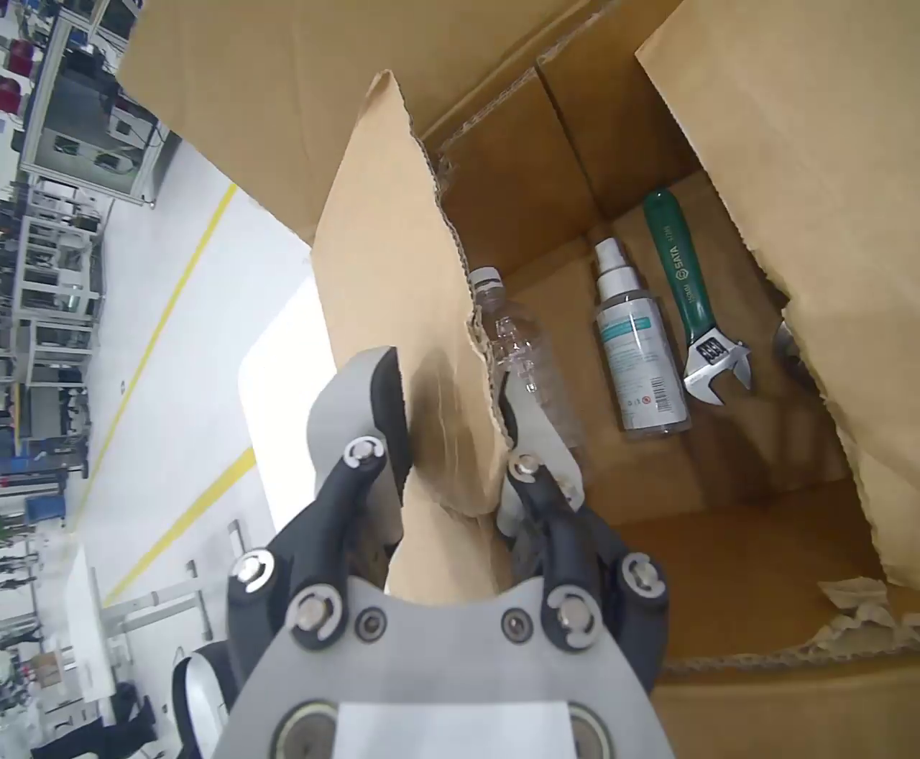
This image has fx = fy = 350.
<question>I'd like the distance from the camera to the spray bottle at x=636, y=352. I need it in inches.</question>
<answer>9 in.</answer>
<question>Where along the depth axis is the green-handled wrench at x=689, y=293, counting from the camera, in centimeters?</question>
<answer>22 cm.</answer>
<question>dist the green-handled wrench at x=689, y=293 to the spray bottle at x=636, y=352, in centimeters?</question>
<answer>5 cm.</answer>
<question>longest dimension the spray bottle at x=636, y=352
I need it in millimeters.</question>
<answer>139 mm.</answer>
